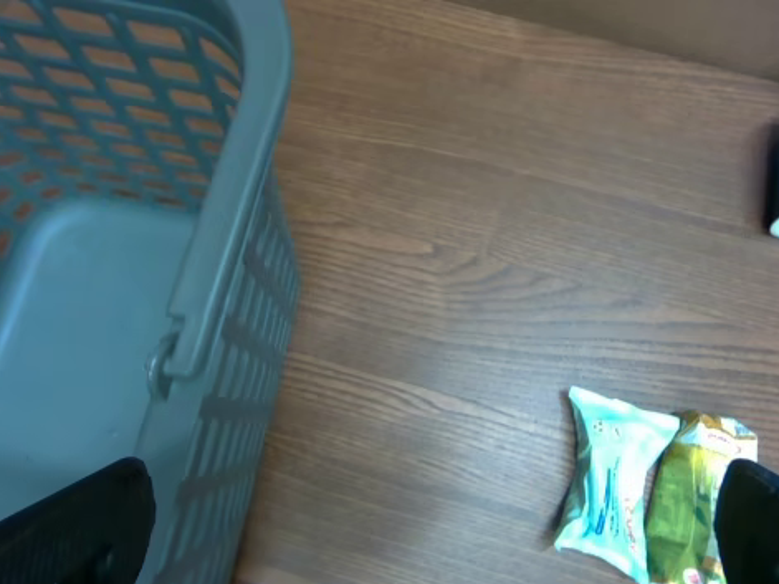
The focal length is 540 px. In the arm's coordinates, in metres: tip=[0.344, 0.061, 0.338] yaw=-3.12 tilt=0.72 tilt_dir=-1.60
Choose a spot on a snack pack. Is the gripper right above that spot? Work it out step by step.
Snack pack: pixel (627, 432)
Going straight down, the gripper lands at: (406, 455)
Offset right in the picture ≈ 0.171 m
Offset up in the picture ≈ 0.018 m
Picture right, in the arm's axes = (cos(yaw), sin(yaw)) = (cos(-3.12), sin(-3.12)) = (-1.000, -0.022)
Picture up, in the arm's axes = (-sin(yaw), cos(yaw)) = (0.022, -1.000)
Move = offset right · picture right + offset up · picture up = 0.171 · (-1.000, -0.022) + 0.018 · (0.022, -1.000) = (-0.171, -0.022) m
Goal = tip + move = (0.344, 0.061) + (-0.171, -0.022) = (0.173, 0.039) m
Distance to move = √((-0.171)² + (-0.022)²) = 0.172 m
Lined up (within 0.02 m)? 0.172 ≥ 0.02, so no
